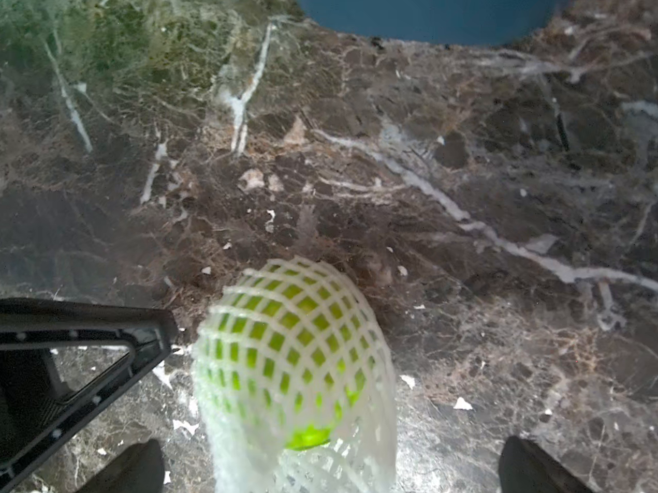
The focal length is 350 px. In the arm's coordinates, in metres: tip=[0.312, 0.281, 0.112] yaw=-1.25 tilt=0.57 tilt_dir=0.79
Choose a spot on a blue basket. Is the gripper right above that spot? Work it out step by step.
Blue basket: at (470, 1)
Going straight down, the gripper lands at: (377, 370)
Error right in the picture ≈ 0.041 m
Error up in the picture ≈ 0.142 m
Picture right, in the arm's axes = (cos(yaw), sin(yaw)) = (cos(-1.25), sin(-1.25)) = (0.315, -0.949)
Picture up, in the arm's axes = (-sin(yaw), cos(yaw)) = (0.949, 0.315)
Move = error right * picture right + error up * picture up = 0.041 * (0.315, -0.949) + 0.142 * (0.949, 0.315) = (0.148, 0.006) m
New position = tip + move = (0.312, 0.281) + (0.148, 0.006) = (0.460, 0.287) m
Distance to move = sqrt(0.148^2 + 0.006^2) = 0.148 m
Lined up (within 0.02 m)? 0.148 >= 0.02, so no
